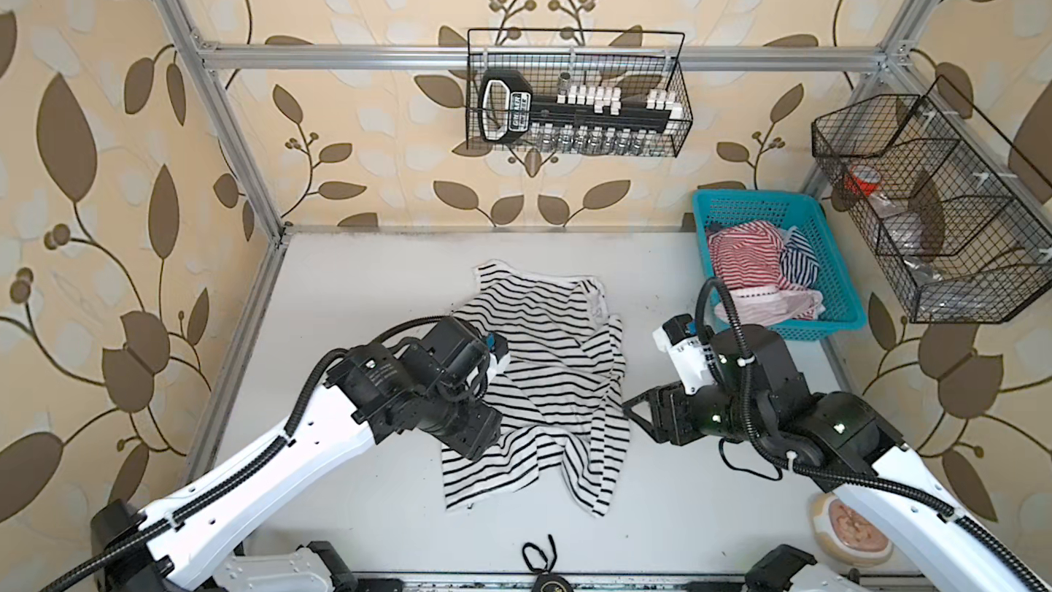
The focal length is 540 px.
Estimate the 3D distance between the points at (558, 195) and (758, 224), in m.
0.43
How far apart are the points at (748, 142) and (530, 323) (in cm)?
57.5
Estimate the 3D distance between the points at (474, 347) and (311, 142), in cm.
72.6
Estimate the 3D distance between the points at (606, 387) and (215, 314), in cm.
73.8
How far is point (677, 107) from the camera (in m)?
0.84
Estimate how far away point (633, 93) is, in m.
0.97
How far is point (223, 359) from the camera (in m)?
1.08
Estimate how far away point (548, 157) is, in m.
1.12
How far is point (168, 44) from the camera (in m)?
0.89
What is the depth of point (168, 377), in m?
0.89
